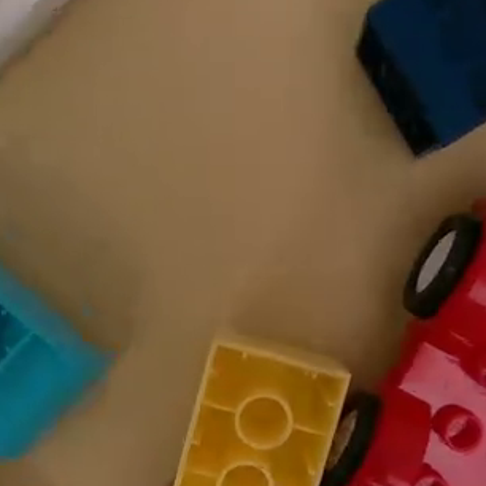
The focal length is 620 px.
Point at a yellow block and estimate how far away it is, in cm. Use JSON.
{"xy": [269, 399], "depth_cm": 14.2}
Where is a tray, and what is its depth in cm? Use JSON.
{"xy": [188, 165], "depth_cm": 15.8}
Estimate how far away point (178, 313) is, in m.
0.161
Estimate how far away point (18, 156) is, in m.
0.156
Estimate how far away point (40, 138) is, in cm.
15.5
